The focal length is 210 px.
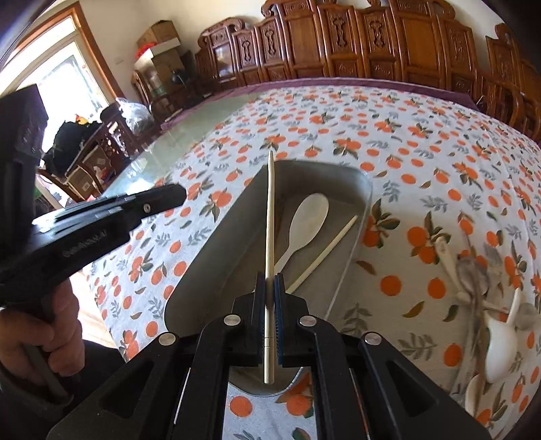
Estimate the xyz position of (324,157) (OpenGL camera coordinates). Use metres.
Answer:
(0.084, 0.109, -0.298)

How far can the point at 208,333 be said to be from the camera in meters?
0.07

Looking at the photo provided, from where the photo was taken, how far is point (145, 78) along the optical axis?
1.25 m

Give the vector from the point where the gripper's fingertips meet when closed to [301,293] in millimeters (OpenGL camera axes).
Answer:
(29, -23, -55)

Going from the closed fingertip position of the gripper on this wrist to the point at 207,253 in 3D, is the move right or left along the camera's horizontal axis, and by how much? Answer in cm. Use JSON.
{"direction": "left", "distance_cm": 5.8}

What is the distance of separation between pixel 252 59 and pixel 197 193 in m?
1.42

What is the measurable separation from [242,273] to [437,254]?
0.678 ft

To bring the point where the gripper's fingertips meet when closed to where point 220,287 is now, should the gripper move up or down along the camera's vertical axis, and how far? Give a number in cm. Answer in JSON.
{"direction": "down", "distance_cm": 2.6}

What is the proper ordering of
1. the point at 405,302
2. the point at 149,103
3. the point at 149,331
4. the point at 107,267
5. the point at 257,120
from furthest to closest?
the point at 149,103
the point at 257,120
the point at 107,267
the point at 149,331
the point at 405,302

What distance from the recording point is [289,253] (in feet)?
0.68

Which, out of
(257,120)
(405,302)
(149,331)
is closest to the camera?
(405,302)

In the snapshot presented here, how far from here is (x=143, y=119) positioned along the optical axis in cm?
136.4

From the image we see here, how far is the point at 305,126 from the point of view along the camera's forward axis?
0.38 meters

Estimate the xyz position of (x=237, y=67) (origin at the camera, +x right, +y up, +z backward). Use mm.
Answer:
(-249, 1245, -1253)

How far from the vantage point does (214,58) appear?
1277 mm

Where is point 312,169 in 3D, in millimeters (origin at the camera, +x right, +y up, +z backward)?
(47, 64, -217)

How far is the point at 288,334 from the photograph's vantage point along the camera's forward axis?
0.07 meters

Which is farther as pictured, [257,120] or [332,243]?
[257,120]

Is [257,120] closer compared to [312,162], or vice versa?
[312,162]

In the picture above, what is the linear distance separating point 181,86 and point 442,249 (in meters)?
1.96

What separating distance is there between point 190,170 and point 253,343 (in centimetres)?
40.3

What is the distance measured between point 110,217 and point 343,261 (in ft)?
0.62

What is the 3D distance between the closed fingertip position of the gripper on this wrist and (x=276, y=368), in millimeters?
84

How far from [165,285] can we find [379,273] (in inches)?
9.67

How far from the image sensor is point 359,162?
0.880 feet

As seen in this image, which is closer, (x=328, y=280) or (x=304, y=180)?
(x=328, y=280)

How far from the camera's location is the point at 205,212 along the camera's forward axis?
299 millimetres
